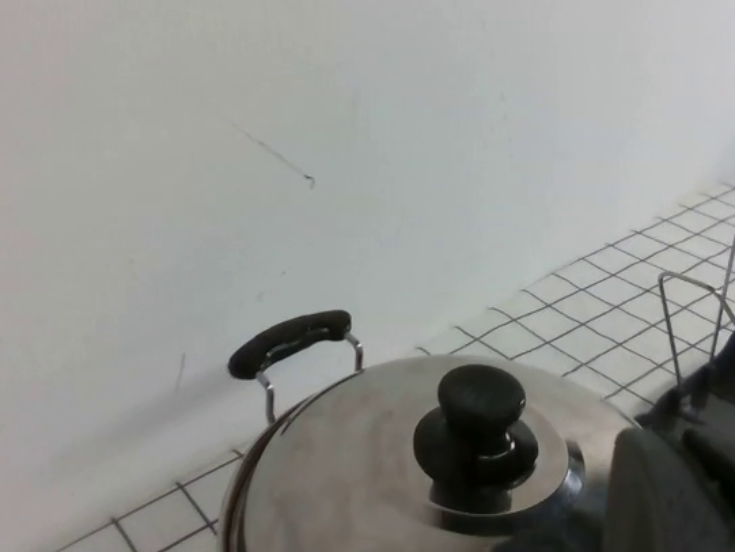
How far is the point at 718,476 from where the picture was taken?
0.313 feet

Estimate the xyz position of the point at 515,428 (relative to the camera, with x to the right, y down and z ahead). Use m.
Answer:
(0.069, 0.071, 0.382)

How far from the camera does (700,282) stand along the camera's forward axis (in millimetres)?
830

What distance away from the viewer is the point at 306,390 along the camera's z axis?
675 millimetres

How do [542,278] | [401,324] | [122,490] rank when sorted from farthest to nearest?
[542,278] > [401,324] > [122,490]

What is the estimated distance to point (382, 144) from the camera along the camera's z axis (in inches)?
23.87

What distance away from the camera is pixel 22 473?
1.652 feet

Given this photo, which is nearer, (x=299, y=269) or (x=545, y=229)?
(x=299, y=269)

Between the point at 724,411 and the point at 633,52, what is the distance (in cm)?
33.8

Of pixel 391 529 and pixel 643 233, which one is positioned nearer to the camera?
pixel 391 529

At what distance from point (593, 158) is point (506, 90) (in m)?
0.18

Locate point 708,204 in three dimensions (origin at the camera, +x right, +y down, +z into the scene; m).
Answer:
(0.422, -0.088, 1.034)

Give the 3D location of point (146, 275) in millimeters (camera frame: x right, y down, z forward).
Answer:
(-138, 0, 511)

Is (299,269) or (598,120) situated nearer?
(299,269)

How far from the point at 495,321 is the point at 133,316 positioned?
39.7 centimetres

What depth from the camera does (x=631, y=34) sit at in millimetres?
766

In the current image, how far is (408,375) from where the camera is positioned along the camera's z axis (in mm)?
449

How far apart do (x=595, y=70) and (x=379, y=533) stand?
532mm

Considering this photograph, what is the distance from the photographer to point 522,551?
344 mm

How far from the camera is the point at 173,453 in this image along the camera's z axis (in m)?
0.59

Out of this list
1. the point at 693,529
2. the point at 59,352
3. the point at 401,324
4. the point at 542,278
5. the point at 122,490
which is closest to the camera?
the point at 693,529

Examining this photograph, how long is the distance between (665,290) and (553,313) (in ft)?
0.43

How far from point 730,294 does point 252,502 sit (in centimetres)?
62.4
